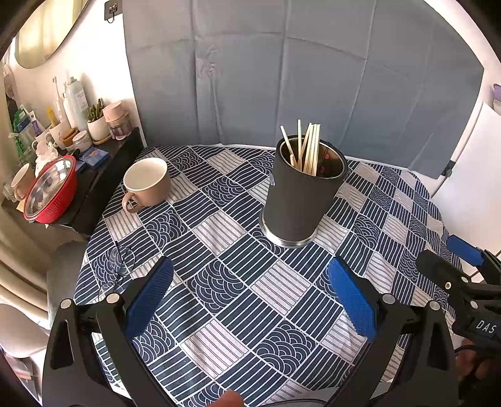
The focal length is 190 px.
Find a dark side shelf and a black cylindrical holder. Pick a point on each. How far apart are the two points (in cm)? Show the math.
Dark side shelf: at (93, 185), depth ≈ 31.5 cm
Black cylindrical holder: at (300, 200), depth ≈ 25.3 cm
Offset across the image ≈ 41.1 cm
Depth offset = 31.5 − 25.3 = 6.2 cm
Straight-line distance = √(offset across the image² + depth offset²) = √(41.1² + 6.2²) = 41.6 cm
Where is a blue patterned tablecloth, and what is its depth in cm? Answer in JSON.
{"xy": [237, 300], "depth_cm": 26.8}
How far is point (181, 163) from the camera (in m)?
0.463
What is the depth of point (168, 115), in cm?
44.2
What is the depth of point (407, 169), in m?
0.534
